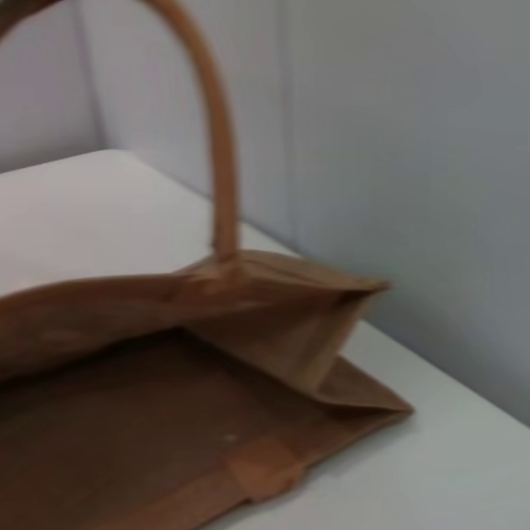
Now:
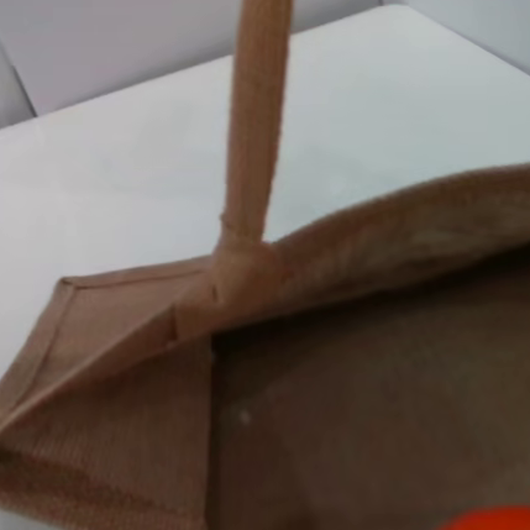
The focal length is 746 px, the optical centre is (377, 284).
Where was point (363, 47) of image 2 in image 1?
[81, 183]
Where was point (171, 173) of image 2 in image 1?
out of view
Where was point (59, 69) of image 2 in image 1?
out of view
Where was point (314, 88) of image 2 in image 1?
[28, 216]
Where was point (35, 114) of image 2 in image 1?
out of view
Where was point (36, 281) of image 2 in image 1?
out of view
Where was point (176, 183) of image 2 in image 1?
out of view
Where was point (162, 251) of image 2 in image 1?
out of view
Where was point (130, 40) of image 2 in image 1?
out of view
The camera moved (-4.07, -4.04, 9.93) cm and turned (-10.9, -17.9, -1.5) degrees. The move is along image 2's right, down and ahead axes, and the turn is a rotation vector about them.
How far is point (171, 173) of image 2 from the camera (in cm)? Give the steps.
Same point in image 1: out of view, so can't triangulate
Estimated depth: about 59.5 cm
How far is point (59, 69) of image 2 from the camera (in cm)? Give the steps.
Same point in image 1: out of view, so can't triangulate
Estimated depth: about 70.2 cm
